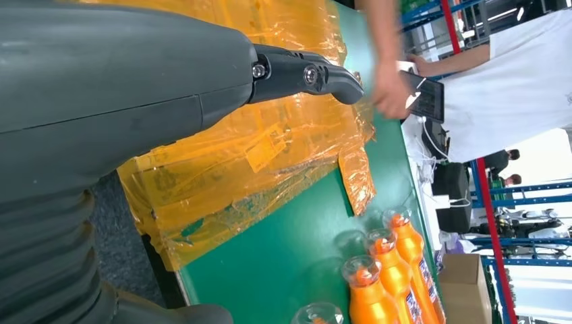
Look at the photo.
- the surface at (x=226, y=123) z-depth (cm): 31.7
